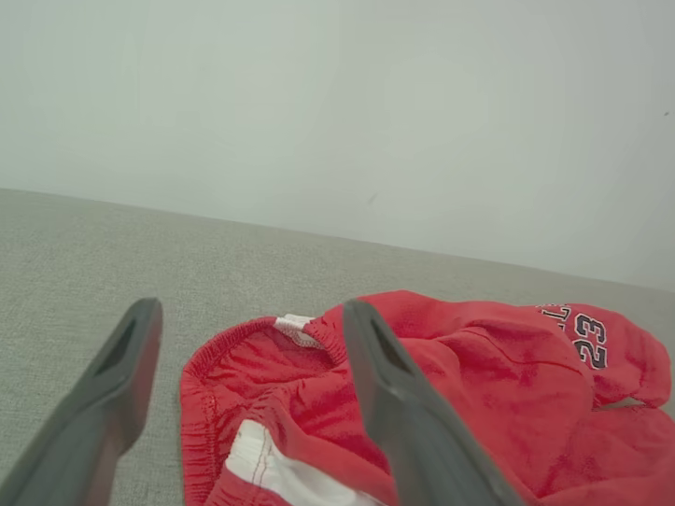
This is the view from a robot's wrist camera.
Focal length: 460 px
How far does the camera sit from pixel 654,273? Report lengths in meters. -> Looks like 0.871 m.
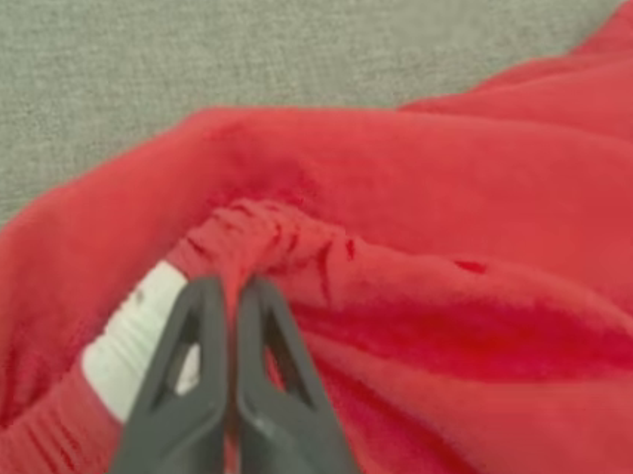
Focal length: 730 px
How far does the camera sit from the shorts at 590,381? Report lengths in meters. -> Looks like 0.120 m.
